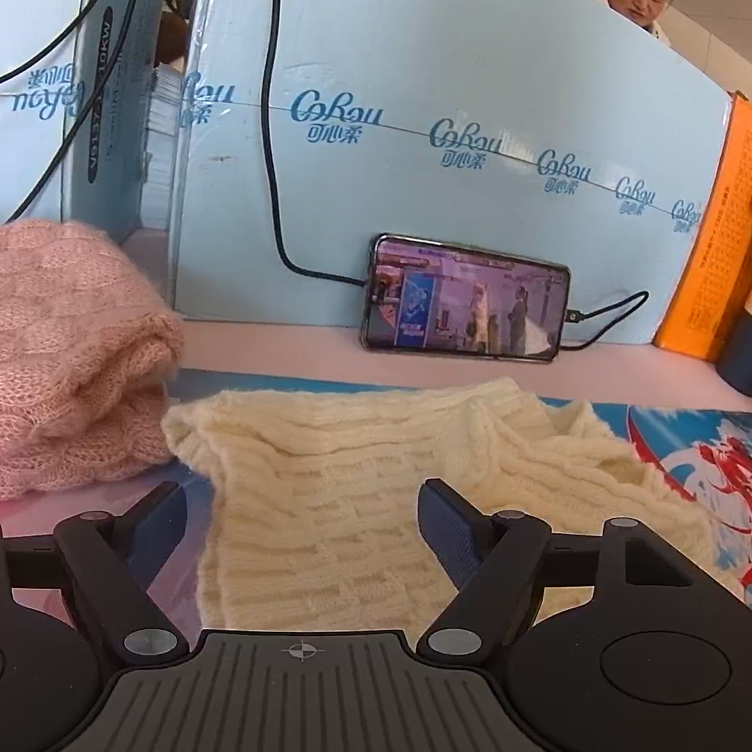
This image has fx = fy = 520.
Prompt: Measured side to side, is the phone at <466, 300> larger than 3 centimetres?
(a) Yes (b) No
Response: a

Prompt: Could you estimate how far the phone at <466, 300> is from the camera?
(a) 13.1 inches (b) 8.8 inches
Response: a

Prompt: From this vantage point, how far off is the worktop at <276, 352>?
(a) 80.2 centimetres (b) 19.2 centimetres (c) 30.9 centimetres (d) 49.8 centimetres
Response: c

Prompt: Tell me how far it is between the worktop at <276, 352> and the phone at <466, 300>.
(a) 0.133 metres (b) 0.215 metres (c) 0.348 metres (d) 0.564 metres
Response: a

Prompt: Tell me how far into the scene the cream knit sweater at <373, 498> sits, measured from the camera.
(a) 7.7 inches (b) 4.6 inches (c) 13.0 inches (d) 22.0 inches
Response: a

